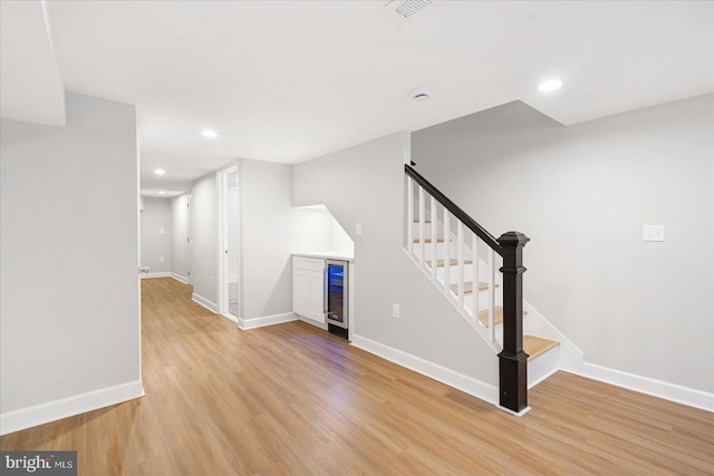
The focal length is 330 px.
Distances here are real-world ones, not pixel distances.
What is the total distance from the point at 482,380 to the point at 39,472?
2.64m

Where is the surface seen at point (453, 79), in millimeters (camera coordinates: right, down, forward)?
(592, -972, 2041)

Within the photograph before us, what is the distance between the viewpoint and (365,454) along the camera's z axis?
1.79 meters

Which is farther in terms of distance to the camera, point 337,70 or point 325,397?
point 325,397

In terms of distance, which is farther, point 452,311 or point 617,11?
point 452,311

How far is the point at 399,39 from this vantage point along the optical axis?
1614 millimetres

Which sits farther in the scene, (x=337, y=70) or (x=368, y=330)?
(x=368, y=330)

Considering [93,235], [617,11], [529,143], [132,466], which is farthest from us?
[529,143]

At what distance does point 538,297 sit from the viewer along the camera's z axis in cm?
302

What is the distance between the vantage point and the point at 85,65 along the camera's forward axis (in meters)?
1.84

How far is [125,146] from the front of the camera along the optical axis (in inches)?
94.0

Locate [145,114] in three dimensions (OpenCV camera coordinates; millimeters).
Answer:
(-1638, -960, 2578)

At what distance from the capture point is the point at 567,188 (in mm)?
2830

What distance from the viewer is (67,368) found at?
2182mm

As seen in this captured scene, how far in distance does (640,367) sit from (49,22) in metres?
4.01

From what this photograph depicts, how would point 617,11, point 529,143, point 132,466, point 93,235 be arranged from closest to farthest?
point 617,11 → point 132,466 → point 93,235 → point 529,143

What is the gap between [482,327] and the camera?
2.49m

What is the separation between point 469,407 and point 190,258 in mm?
6522

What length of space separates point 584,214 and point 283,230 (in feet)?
11.0

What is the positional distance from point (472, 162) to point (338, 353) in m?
2.39

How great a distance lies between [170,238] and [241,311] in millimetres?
6102

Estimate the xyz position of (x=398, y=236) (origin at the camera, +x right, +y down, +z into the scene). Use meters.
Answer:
(0.38, -0.01, 3.06)

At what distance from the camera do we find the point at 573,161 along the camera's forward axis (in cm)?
279
